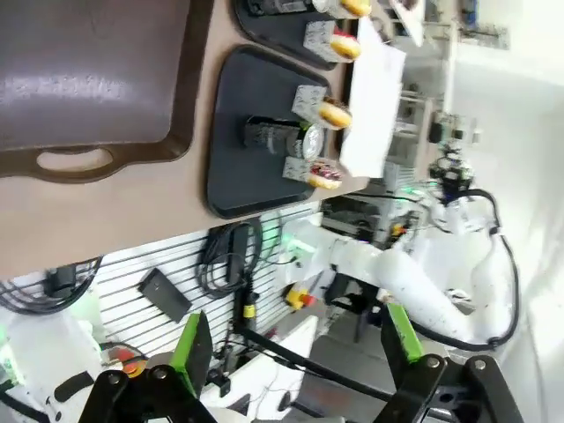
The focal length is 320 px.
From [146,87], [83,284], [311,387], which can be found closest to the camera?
[146,87]

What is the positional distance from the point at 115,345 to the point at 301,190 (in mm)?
505

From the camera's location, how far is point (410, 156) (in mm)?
2851

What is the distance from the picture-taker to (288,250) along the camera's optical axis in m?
1.065

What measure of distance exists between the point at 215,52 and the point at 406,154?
285.5 centimetres

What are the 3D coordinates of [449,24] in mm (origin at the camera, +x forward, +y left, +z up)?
(3354, -2225, 2806)

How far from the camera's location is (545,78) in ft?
9.492

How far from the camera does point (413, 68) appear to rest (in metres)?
3.919

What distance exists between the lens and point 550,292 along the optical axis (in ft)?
11.074

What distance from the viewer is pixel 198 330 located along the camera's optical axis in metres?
0.117

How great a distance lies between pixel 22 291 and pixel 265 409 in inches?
47.45

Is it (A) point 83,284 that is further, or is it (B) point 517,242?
(B) point 517,242

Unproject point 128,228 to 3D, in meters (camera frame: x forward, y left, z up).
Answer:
(0.348, 0.192, -0.001)

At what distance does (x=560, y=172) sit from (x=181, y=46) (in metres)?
4.709

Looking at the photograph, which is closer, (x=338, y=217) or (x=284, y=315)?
(x=284, y=315)

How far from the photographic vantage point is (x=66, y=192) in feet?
0.876

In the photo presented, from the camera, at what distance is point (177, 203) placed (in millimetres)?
405

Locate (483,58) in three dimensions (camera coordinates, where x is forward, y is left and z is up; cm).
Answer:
(334.7, -266.9, 231.7)

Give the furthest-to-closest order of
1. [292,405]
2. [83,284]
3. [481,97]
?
[481,97] → [292,405] → [83,284]

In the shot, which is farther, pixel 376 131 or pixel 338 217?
pixel 338 217

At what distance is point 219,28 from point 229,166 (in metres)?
0.203

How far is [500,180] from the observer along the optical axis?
3663mm

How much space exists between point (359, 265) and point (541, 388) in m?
4.009
